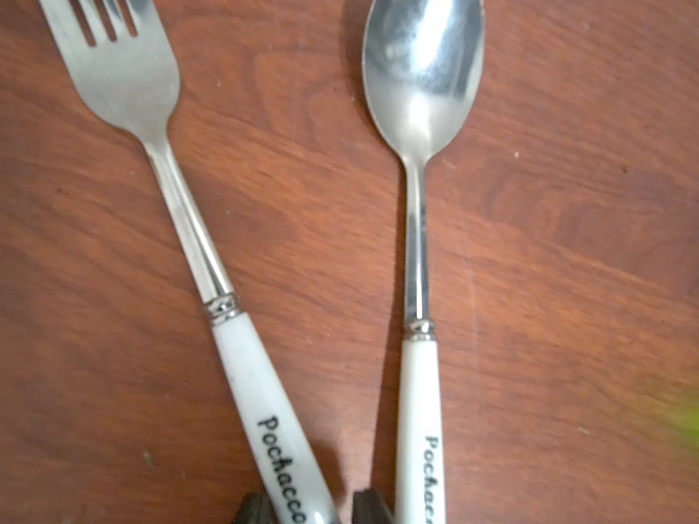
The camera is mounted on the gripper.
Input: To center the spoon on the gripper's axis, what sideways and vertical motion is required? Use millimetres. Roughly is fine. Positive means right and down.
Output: [+29, -101]
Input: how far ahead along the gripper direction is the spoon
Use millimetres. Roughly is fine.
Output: 57
